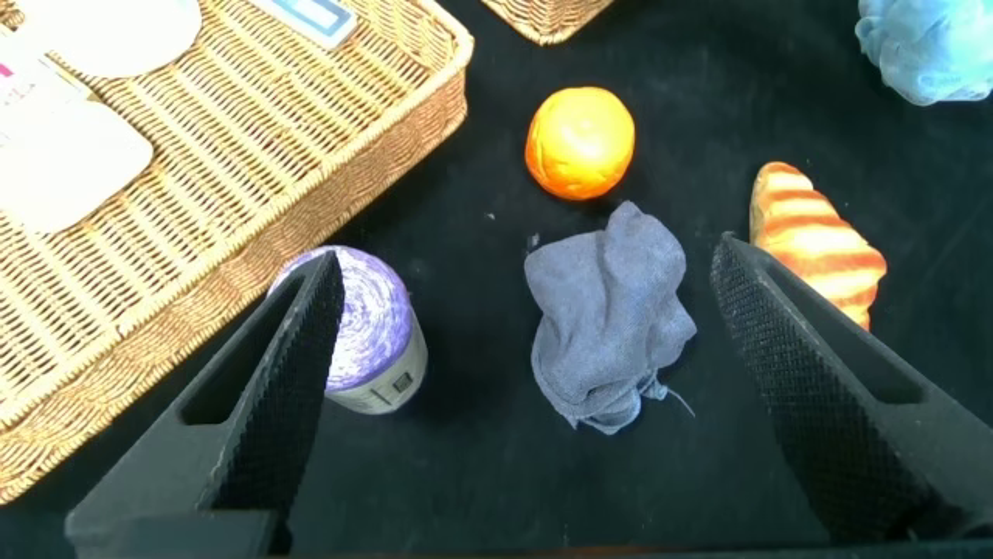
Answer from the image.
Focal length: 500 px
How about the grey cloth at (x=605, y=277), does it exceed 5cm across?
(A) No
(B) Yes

B

